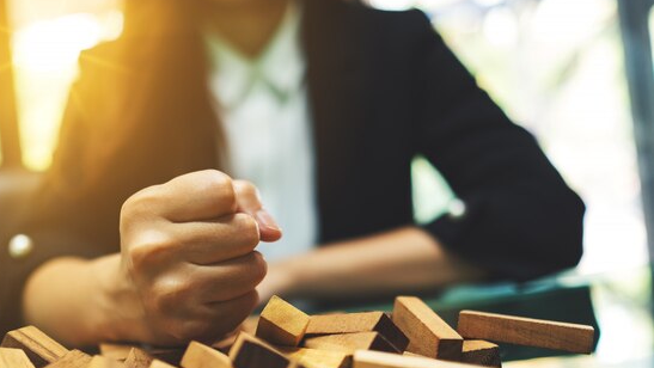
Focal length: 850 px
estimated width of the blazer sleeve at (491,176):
141 millimetres.
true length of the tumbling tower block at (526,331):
73 millimetres.
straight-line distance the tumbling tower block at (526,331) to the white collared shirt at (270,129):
591 millimetres.
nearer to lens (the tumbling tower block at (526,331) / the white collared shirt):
The tumbling tower block.
